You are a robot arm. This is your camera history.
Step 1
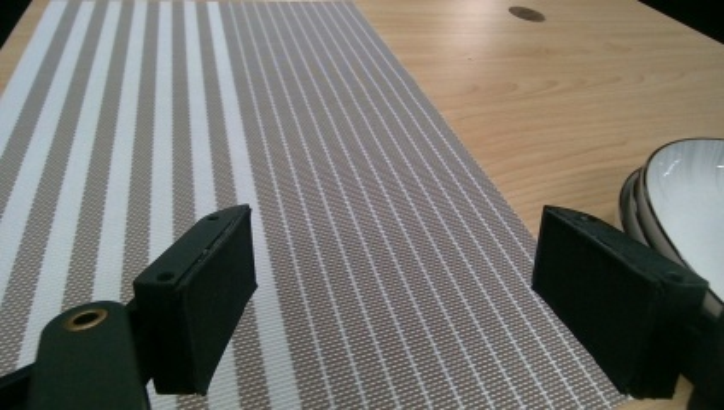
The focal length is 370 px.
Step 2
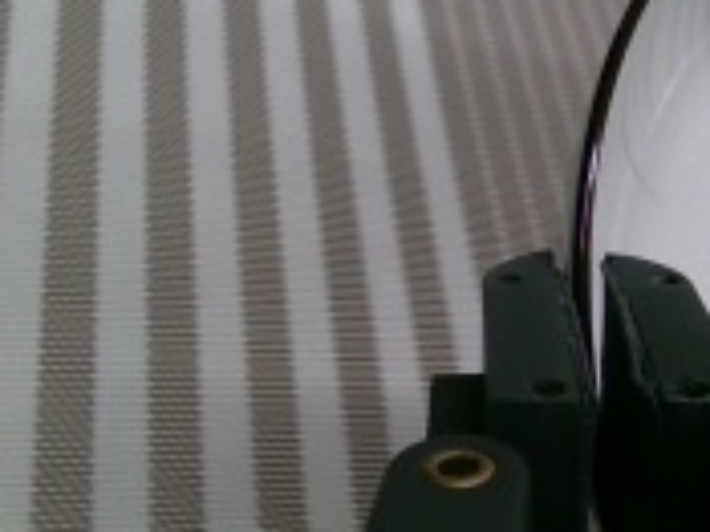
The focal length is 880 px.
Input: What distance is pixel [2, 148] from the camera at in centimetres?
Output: About 23.2 cm
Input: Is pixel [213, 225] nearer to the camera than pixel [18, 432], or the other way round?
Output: Pixel [18, 432]
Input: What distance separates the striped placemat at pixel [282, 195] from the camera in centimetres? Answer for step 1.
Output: About 21.7 cm
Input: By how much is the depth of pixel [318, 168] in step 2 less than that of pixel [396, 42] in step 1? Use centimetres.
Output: 11.9 cm
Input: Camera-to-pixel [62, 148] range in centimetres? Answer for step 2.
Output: About 23.7 cm
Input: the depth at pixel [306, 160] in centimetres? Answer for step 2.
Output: About 26.0 cm
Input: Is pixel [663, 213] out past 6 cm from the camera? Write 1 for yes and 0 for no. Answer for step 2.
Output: 1
